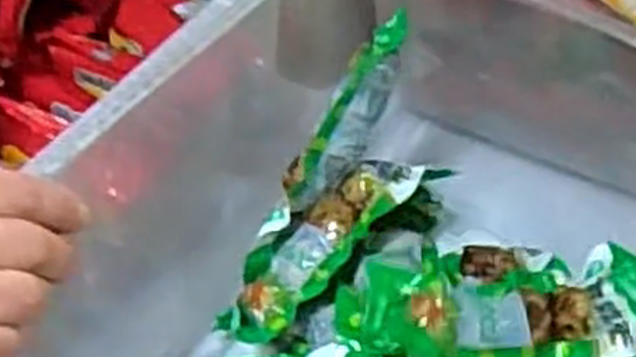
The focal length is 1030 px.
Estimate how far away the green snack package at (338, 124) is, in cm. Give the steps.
Opposite edges: (407, 19), (292, 212)
Physical span ≈ 11.0 cm
Span in pixels = √((407 − 292)² + (212 − 19)²) = 225 px
Distance from the camera = focal length × physical span / span in pixels = 1030 × 11.0 / 225 = 50.4 cm
